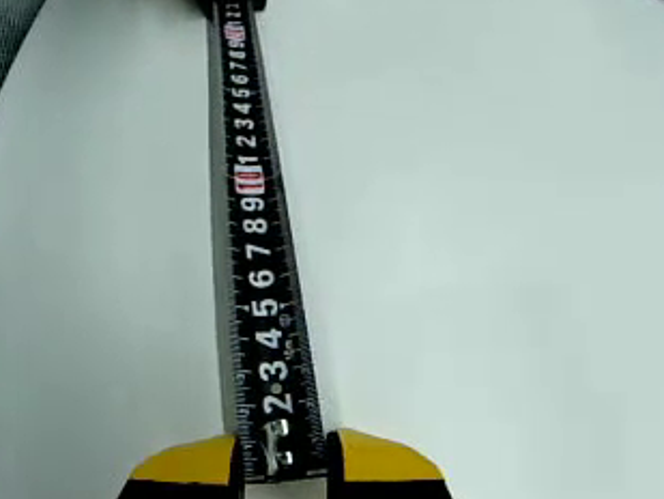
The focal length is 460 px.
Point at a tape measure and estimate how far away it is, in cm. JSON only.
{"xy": [278, 426], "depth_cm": 11.4}
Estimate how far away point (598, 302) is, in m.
0.137
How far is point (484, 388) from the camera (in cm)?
12.6
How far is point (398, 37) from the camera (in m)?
0.214
